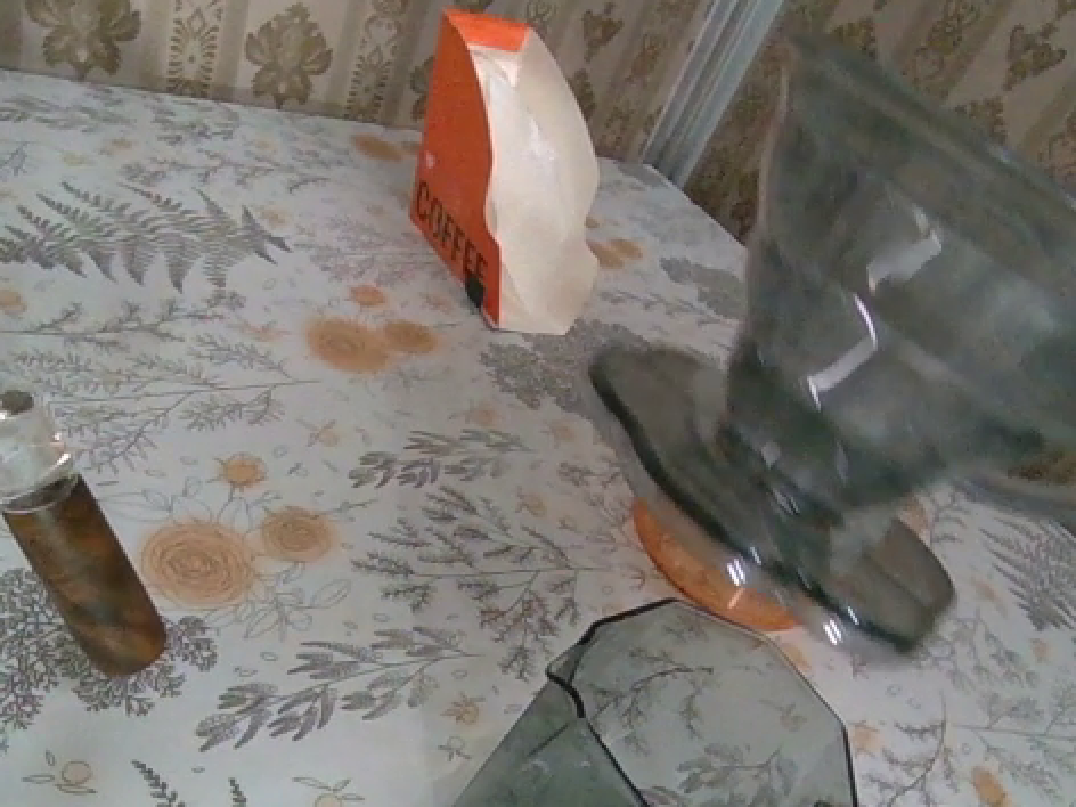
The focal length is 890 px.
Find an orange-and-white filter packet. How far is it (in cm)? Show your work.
Location: (502, 167)
Edge pixels: (488, 322), (537, 32)
Size in the image = √((537 − 488)² + (322 − 32)²) = 294 px
Actual size ≈ 16.6 cm
Distance = focal length × actual size / size in the image = 890 × 16.6 / 294 = 50.3 cm
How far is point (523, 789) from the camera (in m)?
0.233
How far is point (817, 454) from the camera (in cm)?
16.8
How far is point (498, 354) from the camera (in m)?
0.507
